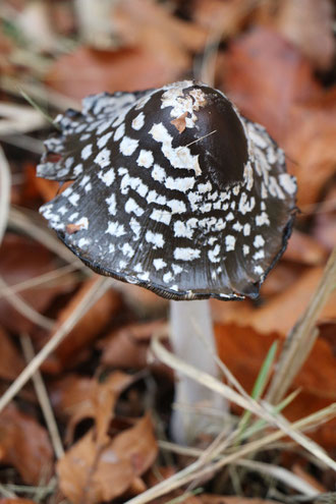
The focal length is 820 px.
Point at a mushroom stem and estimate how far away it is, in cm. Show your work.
Pixel: (200, 357)
Edges: (191, 301), (194, 439)
Size in the image = √((194 − 191)² + (439 − 301)²) = 138 px
Real size ≈ 3.8 cm
Depth = focal length × real size ÷ size in the image = 820 × 3.8 ÷ 138 = 22.6 cm
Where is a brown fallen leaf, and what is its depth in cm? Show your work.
Pixel: (267, 78)
Edges: (247, 33), (290, 130)
Size in the image = √((290 − 247)² + (130 − 33)²) = 106 px
Real size ≈ 3.8 cm
Depth = focal length × real size ÷ size in the image = 820 × 3.8 ÷ 106 = 29.4 cm
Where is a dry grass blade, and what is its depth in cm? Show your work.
Pixel: (255, 467)
Edges: (159, 443), (316, 490)
Size in the image = √((316 − 159)² + (490 − 443)²) = 164 px
Real size ≈ 4.2 cm
Depth = focal length × real size ÷ size in the image = 820 × 4.2 ÷ 164 = 21.0 cm
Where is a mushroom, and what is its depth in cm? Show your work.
Pixel: (172, 206)
Edges: (123, 93), (221, 407)
Size in the image = √((221 − 123)² + (407 − 93)²) = 329 px
Real size ≈ 7.2 cm
Depth = focal length × real size ÷ size in the image = 820 × 7.2 ÷ 329 = 17.9 cm
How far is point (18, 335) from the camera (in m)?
0.257
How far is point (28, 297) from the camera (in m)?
0.259
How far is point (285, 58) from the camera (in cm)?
29.7
